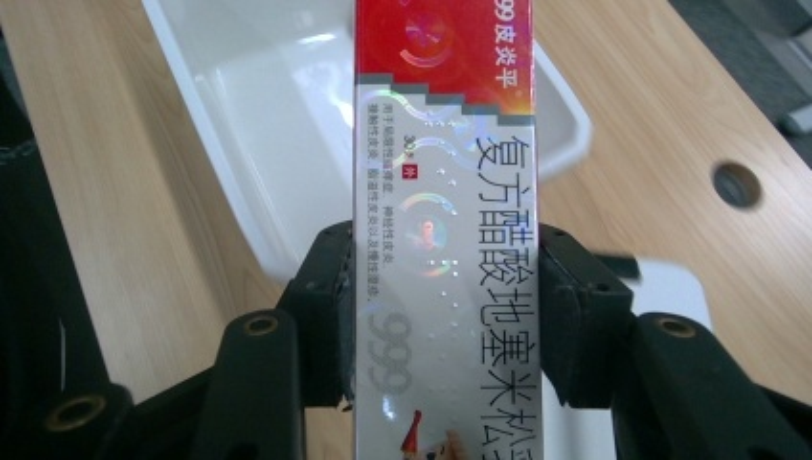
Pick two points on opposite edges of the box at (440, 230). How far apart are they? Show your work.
Actual size ≈ 3.7 cm
Opposite edges: (355, 230), (535, 230)
Size in the image = 535 - 355 = 180 px
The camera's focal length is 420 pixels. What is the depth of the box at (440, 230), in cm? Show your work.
Distance from the camera = focal length * actual size / size in the image = 420 * 3.7 / 180 = 8.6 cm
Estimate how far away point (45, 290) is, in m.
0.288
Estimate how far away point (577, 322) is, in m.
0.072
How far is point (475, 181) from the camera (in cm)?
8.3
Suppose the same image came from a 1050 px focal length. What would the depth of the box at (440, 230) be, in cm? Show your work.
Distance from the camera = focal length * actual size / size in the image = 1050 * 3.7 / 180 = 21.6 cm
